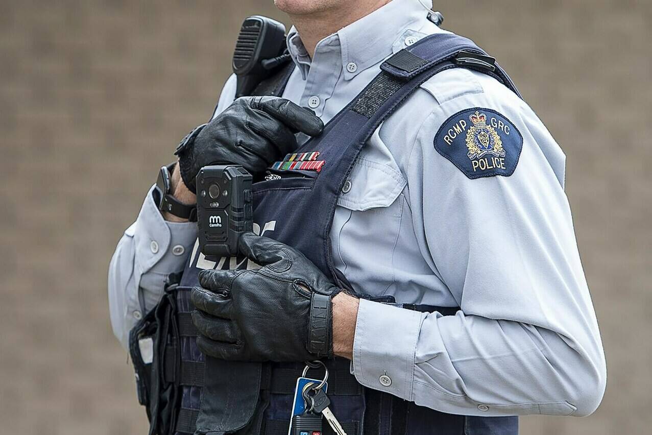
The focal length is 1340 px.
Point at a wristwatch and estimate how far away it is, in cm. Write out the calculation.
Pixel: (170, 199)
Endpoints: (158, 171), (190, 221)
Apparent size = sqrt((190 - 158)**2 + (221 - 171)**2) = 59 px
Actual size ~ 7.8 cm
Distance = focal length * actual size / apparent size = 1340 * 7.8 / 59 = 177.2 cm
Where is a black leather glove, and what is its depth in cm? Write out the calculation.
Pixel: (265, 307)
Endpoints: (192, 312), (331, 303)
Apparent size = sqrt((331 - 192)**2 + (312 - 303)**2) = 139 px
Actual size ~ 15.6 cm
Distance = focal length * actual size / apparent size = 1340 * 15.6 / 139 = 150.4 cm
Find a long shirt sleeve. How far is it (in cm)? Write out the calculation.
Pixel: (491, 284)
Endpoints: (491, 81), (491, 415)
Apparent size = 415 - 81 = 334 px
Actual size ~ 36.4 cm
Distance = focal length * actual size / apparent size = 1340 * 36.4 / 334 = 146.0 cm
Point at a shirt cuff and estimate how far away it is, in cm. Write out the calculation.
Pixel: (386, 347)
Endpoints: (384, 305), (390, 393)
Apparent size = sqrt((390 - 384)**2 + (393 - 305)**2) = 88 px
Actual size ~ 9.8 cm
Distance = focal length * actual size / apparent size = 1340 * 9.8 / 88 = 149.2 cm
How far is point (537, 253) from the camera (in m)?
1.446
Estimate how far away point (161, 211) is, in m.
1.789
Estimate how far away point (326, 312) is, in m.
1.484
